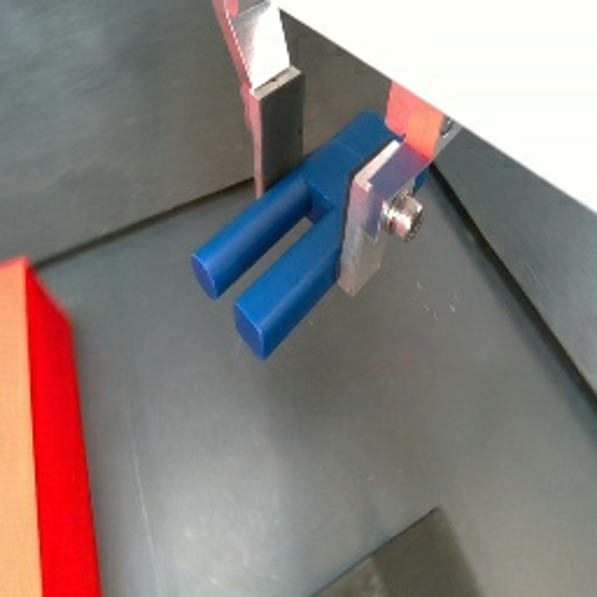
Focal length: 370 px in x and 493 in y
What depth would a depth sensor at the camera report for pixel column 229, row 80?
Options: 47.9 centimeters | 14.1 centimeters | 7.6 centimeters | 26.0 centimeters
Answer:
26.0 centimeters
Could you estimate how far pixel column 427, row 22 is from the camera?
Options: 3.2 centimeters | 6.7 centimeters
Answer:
6.7 centimeters
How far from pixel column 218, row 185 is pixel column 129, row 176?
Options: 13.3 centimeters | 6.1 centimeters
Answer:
6.1 centimeters
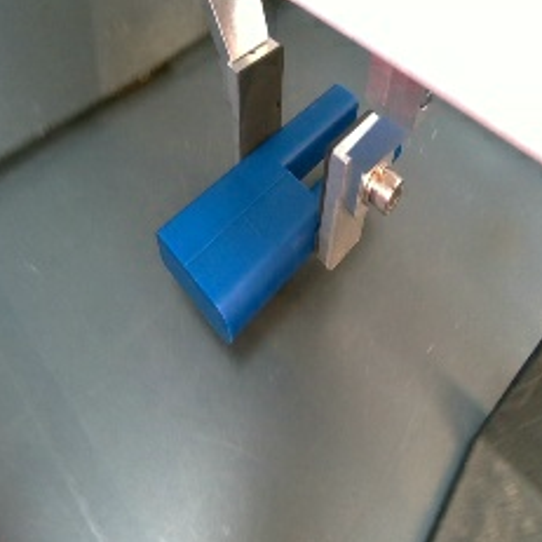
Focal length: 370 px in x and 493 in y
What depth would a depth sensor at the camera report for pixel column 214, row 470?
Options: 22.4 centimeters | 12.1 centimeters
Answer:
12.1 centimeters
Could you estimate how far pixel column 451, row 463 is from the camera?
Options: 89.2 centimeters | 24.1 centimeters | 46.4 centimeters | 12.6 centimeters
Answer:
12.6 centimeters
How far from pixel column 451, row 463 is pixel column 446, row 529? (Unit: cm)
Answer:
2.0 centimeters
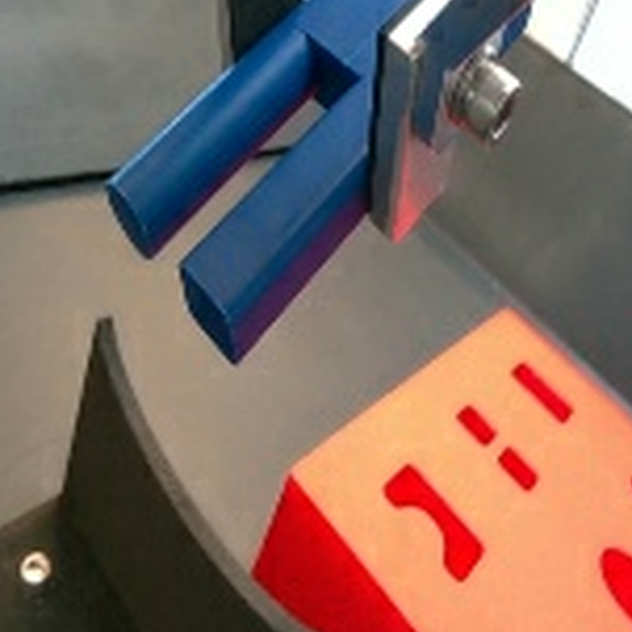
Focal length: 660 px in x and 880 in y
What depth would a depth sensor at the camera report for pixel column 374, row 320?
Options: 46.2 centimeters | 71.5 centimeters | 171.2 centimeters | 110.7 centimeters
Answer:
46.2 centimeters
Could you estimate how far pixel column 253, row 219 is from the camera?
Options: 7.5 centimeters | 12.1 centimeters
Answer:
12.1 centimeters
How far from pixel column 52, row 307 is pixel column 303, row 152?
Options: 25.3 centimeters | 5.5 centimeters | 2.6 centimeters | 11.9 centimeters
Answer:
25.3 centimeters
